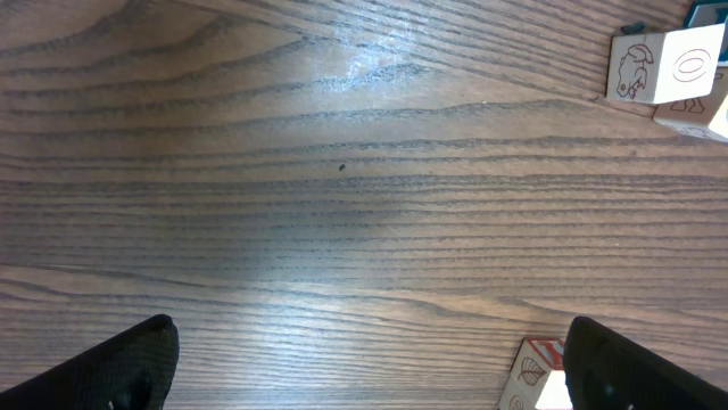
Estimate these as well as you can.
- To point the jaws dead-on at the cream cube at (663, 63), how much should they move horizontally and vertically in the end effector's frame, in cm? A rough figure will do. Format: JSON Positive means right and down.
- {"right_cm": 13, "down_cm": -6}
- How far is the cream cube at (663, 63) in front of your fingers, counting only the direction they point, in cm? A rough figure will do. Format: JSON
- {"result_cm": 10}
